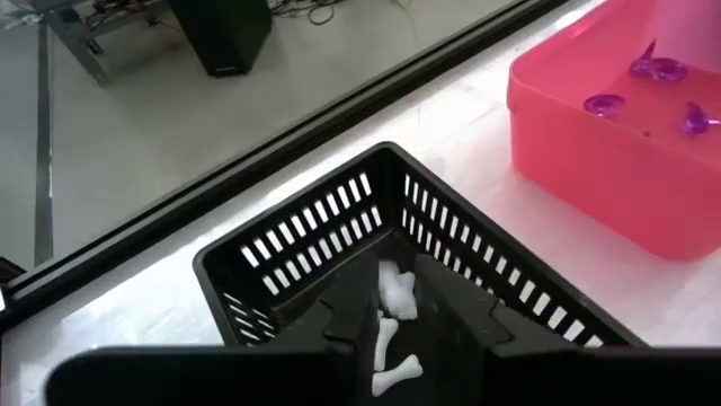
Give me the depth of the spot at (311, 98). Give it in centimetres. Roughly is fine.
roughly 184 centimetres

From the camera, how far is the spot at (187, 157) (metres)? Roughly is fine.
roughly 1.70 metres

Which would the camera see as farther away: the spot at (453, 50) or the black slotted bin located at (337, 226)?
the spot at (453, 50)

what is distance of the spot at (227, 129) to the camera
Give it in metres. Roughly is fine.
roughly 1.79 metres

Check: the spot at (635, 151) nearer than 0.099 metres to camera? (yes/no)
no

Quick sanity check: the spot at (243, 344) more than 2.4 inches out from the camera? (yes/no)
yes

